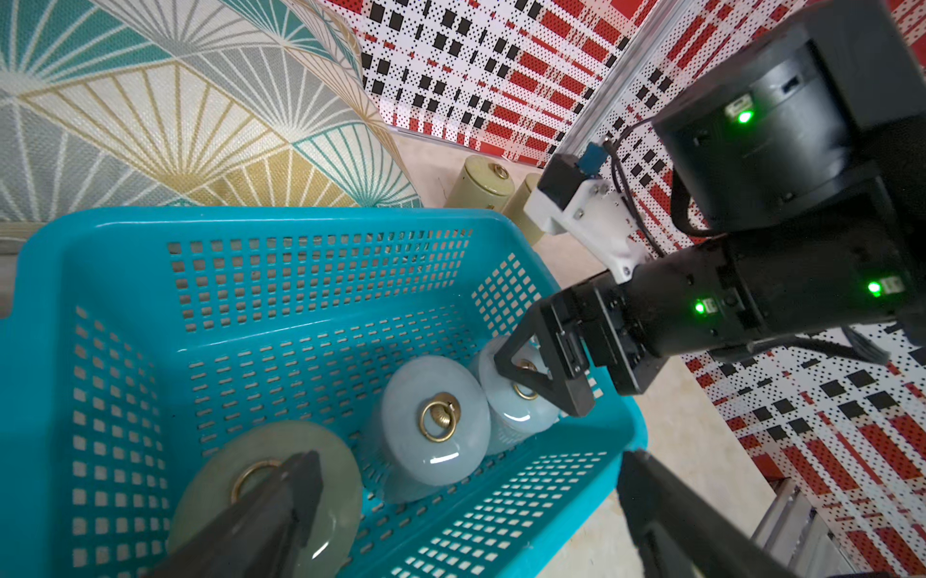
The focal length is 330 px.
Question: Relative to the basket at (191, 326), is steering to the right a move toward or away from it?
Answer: away from

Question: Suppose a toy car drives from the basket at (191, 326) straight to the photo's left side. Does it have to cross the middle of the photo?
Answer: no

